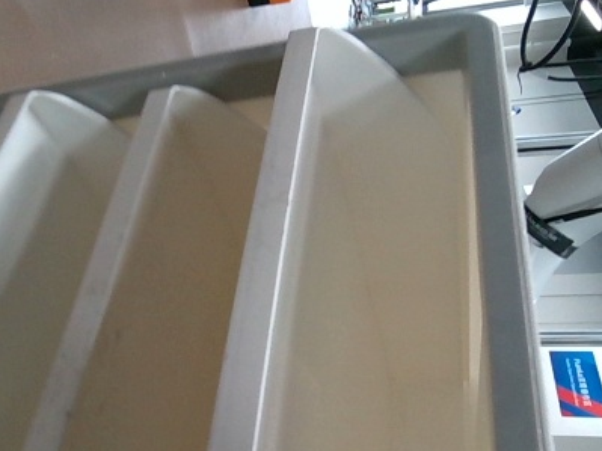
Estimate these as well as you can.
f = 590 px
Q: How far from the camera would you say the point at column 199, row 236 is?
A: Around 24.5 centimetres.
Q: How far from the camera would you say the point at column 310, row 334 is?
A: Around 19.4 centimetres.
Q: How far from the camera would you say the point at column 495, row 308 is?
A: Around 15.8 centimetres.
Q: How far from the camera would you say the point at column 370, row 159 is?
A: Around 23.5 centimetres.
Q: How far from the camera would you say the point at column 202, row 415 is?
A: Around 21.0 centimetres.
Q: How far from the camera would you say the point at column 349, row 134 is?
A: Around 23.6 centimetres.
